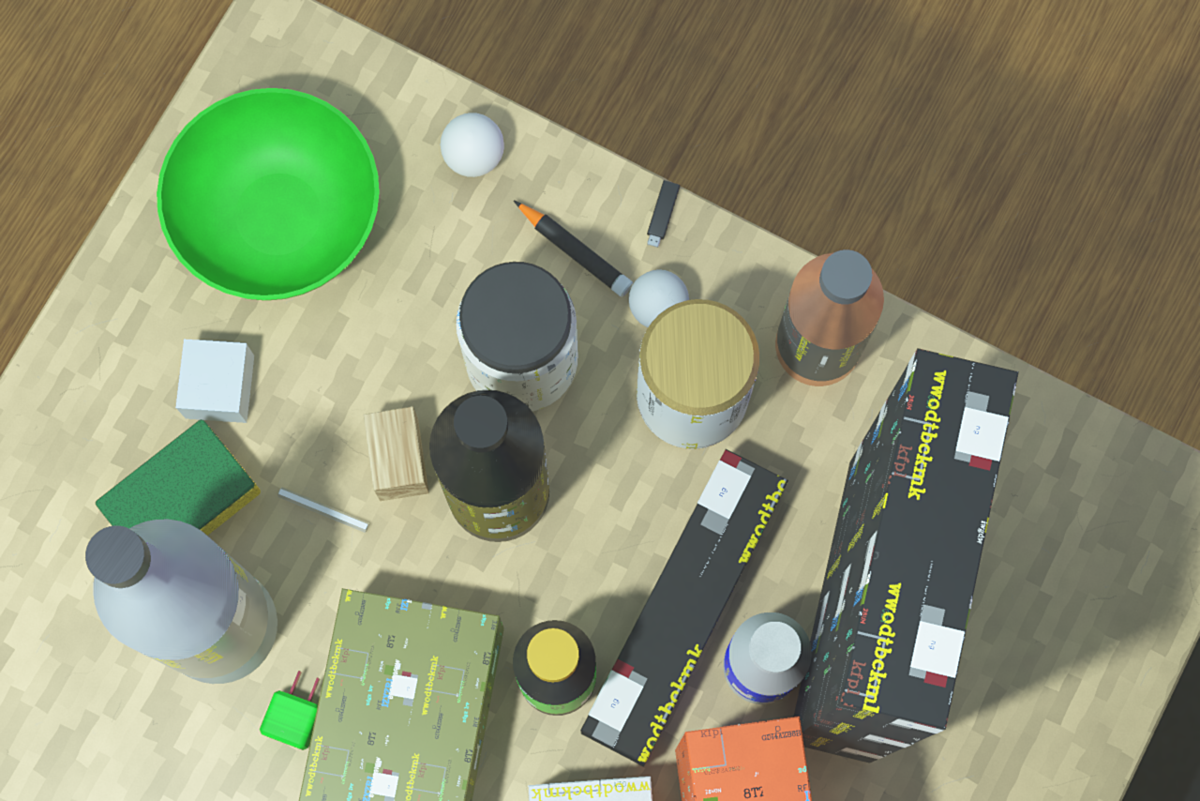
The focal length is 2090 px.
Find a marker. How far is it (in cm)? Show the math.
Location: (577, 250)
Edge pixels: (513, 200), (628, 291)
Size in the image = √((628 - 513)² + (291 - 200)²) = 147 px
Physical size ≈ 10.1 cm
Depth = focal length × physical size / size in the image = 2090 × 10.1 / 147 = 143.6 cm
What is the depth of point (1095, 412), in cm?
139.3
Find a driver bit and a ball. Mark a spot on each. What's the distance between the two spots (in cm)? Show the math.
Driver bit: pixel (323, 509), depth ≈ 137.2 cm
Ball: pixel (655, 294), depth ≈ 137.0 cm
Offset across the image ≈ 25.9 cm
Depth offset = 137.2 - 137.0 = 0.2 cm
Distance = √(offset across the image² + depth offset²) = √(25.9² + 0.2²) = 25.9 cm
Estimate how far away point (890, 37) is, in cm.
238.8
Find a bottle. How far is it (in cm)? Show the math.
Location: (829, 318)
Edge pixels: (788, 297), (869, 337)
Size in the image = √((869 - 788)² + (337 - 297)²) = 90 px
Physical size ≈ 5.5 cm
Depth = focal length × physical size / size in the image = 2090 × 5.5 / 90 = 127.7 cm
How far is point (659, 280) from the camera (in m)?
1.373
